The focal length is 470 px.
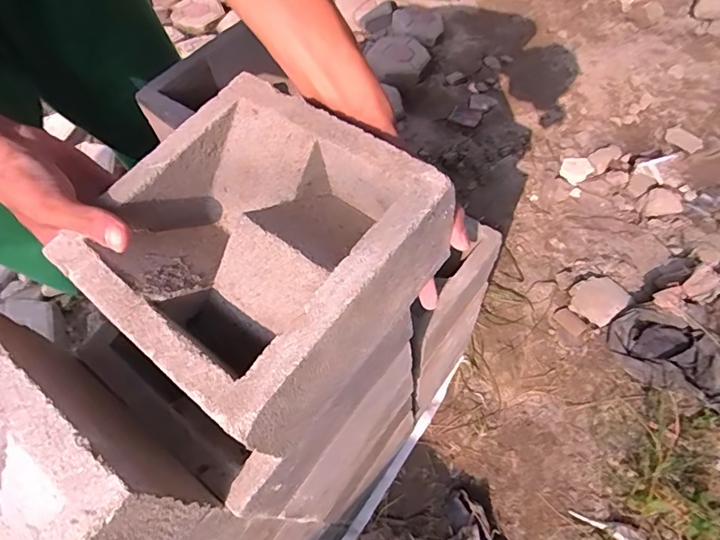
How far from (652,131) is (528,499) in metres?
1.188

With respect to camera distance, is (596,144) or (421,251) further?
(596,144)

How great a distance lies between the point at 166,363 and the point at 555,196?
47.58 inches

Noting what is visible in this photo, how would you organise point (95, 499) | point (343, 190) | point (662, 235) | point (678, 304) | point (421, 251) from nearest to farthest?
point (95, 499) → point (421, 251) → point (343, 190) → point (678, 304) → point (662, 235)

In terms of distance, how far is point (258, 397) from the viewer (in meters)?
0.253

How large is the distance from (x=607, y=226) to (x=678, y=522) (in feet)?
2.201

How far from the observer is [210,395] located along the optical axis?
10.11 inches

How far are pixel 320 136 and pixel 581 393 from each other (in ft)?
2.661

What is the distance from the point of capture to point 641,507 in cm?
79.2

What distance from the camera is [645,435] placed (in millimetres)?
848

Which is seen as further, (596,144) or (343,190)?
(596,144)

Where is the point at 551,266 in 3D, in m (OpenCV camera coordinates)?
(0.447, -0.008, 1.103)

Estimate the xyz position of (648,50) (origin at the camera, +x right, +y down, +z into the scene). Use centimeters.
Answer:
(96.5, -73.6, 157.7)

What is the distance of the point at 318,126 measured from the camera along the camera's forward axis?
1.106 ft

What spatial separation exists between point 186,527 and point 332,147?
0.860ft

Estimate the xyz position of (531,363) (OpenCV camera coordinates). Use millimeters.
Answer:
(350, 191, 963)

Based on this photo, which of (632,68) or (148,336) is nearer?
(148,336)

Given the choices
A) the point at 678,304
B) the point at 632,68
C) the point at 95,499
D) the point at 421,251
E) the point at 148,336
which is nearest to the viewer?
the point at 95,499

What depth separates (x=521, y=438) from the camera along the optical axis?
0.891 meters

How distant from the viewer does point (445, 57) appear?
1.641 meters

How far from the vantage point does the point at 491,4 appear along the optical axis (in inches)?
73.42

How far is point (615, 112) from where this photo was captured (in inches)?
57.62

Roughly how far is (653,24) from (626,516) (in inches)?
67.25
